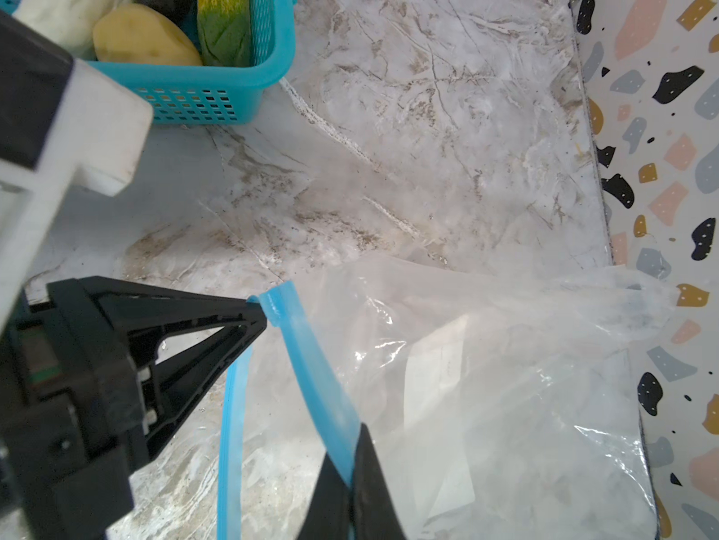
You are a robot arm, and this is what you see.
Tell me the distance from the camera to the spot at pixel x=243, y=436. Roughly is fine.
The spot at pixel x=243, y=436 sits 26 cm from the camera.
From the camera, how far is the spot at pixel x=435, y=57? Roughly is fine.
The spot at pixel x=435, y=57 appears at a camera distance of 35 cm.
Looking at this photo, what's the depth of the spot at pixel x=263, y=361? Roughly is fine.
The spot at pixel x=263, y=361 lies at roughly 27 cm from the camera.
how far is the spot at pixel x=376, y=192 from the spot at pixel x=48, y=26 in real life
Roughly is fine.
The direct distance between the spot at pixel x=48, y=26 and the spot at pixel x=376, y=192 works out to 29 cm.
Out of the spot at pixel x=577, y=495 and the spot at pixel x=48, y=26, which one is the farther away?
Of the spot at pixel x=577, y=495 and the spot at pixel x=48, y=26, the one with the larger depth is the spot at pixel x=577, y=495.
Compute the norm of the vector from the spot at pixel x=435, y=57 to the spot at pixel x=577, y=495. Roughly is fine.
The actual distance between the spot at pixel x=435, y=57 and the spot at pixel x=577, y=495 is close to 47 cm.
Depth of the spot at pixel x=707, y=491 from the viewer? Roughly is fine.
The estimated depth of the spot at pixel x=707, y=491 from the camera is 36 cm.
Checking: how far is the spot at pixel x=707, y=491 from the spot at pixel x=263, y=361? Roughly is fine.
Measured in 3D, the distance from the spot at pixel x=707, y=491 to the spot at pixel x=263, y=361 is 51 cm.
